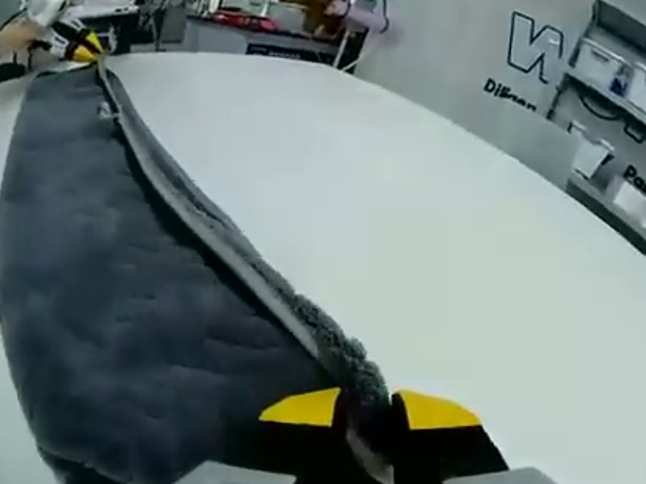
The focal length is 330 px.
Tell me the distance between the camera and the spot at x=552, y=30.
A: 0.22 metres
B: 1.60 metres
C: 0.83 metres
D: 0.43 metres
Answer: B
Is the white tabletop @ x=494, y=285 nearer the camera than the dark towel @ x=134, y=301 is?
A: No
B: Yes
Answer: A
whats closer to the camera the spot at x=342, y=218 or the spot at x=634, y=75
A: the spot at x=342, y=218
B: the spot at x=634, y=75
Answer: A
Range to the spot at x=240, y=91?
A: 0.55 metres
B: 1.03 metres
Answer: A
When you look at this photo, can you tell me which of the two, the spot at x=519, y=282 or the spot at x=212, y=60, is positioned farther away from the camera that took it?
A: the spot at x=519, y=282
B: the spot at x=212, y=60
Answer: B
Length of the straight line joining the white tabletop @ x=494, y=285 and the dark towel @ x=134, y=301?
A: 0.29 metres
B: 1.26 metres
C: 0.60 metres
D: 2.64 metres
Answer: A
